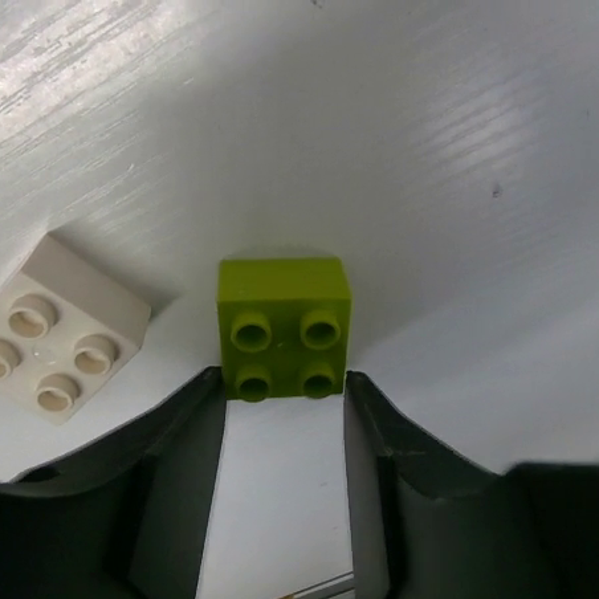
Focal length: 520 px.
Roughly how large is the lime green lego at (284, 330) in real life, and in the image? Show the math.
Actual size ~ 3.7 cm
Edges: (281, 257), (287, 396)
Apparent size = sqrt((287 - 281)**2 + (396 - 257)**2) = 139 px
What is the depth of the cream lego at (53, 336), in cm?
13.2
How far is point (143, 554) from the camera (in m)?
0.079
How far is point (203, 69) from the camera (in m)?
0.109
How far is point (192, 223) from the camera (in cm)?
12.9
